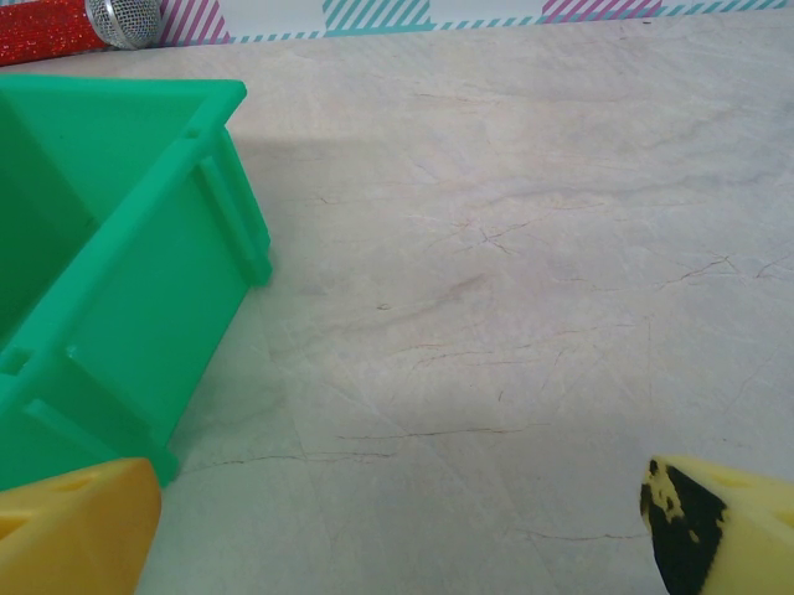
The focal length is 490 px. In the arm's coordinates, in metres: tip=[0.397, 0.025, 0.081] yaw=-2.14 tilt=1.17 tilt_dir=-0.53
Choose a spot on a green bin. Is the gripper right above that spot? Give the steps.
Green bin: at (137, 241)
Spot straight below the gripper: (419, 565)
Offset right in the picture ~ -0.074 m
Offset up in the picture ~ 0.069 m
Picture right, in the arm's axes = (cos(yaw), sin(yaw)) = (cos(-2.14), sin(-2.14)) = (-0.539, -0.842)
Picture up, in the arm's axes = (-sin(yaw), cos(yaw)) = (0.842, -0.539)
Move = offset right * picture right + offset up * picture up = -0.074 * (-0.539, -0.842) + 0.069 * (0.842, -0.539) = (0.098, 0.025) m
Target = tip + move = (0.397, 0.025) + (0.098, 0.025) = (0.495, 0.050) m
Length of the move = sqrt(0.098**2 + 0.025**2) = 0.101 m
Lined up (within 0.02 m)? 0.101 >= 0.02, so no
